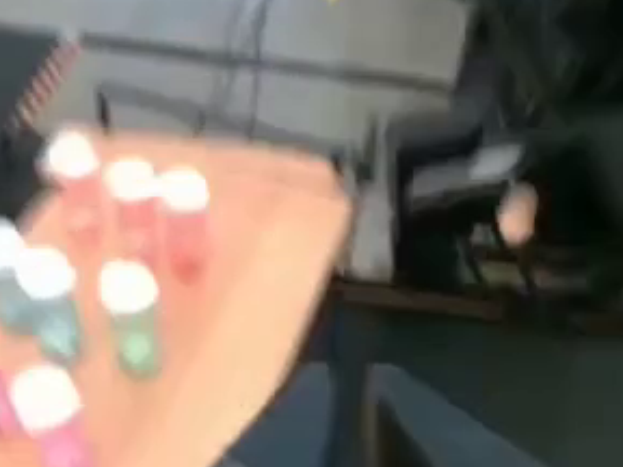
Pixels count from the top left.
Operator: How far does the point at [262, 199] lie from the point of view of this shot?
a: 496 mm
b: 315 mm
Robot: a: 496 mm
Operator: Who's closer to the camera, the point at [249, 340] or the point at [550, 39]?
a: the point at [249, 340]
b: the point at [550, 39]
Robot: b: the point at [550, 39]
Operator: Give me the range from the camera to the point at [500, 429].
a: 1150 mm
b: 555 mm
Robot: b: 555 mm
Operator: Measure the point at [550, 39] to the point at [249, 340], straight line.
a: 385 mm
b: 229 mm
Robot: b: 229 mm
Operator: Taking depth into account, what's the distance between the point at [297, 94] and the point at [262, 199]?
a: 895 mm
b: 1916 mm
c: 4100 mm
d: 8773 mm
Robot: b: 1916 mm
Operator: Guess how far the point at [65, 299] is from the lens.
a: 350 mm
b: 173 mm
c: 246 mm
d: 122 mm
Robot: a: 350 mm
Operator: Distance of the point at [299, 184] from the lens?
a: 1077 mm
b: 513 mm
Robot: b: 513 mm
